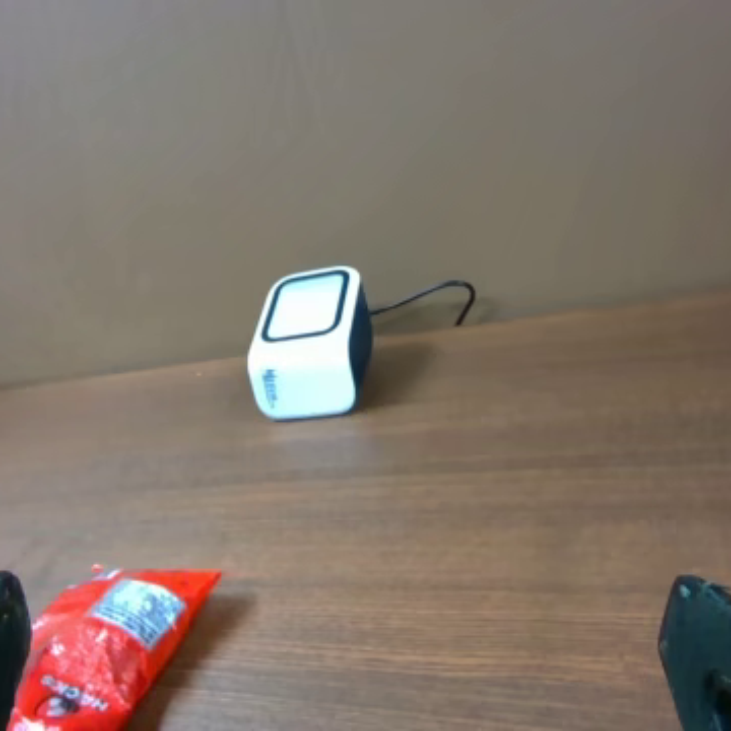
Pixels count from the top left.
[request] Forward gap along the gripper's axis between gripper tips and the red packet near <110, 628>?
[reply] Roughly 169 millimeters.
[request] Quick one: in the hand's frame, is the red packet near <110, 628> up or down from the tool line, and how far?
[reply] 184 millimeters down.
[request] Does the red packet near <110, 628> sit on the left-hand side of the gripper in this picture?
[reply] yes
